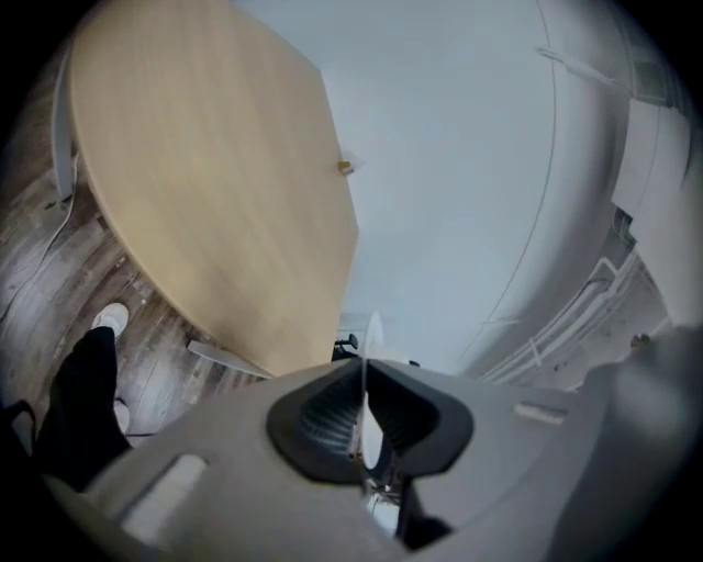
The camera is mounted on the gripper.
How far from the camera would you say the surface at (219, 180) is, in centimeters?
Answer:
Depth: 17.7 centimeters.
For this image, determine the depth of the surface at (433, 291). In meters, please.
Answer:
Its depth is about 1.405 meters.
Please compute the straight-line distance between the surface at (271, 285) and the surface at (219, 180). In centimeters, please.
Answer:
About 19.7 centimeters.
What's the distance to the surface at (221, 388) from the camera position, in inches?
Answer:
I'd say 27.3 inches.
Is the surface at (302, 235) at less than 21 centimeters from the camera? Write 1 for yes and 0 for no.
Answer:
0
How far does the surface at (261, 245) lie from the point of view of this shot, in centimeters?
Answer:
About 27.1 centimeters from the camera.
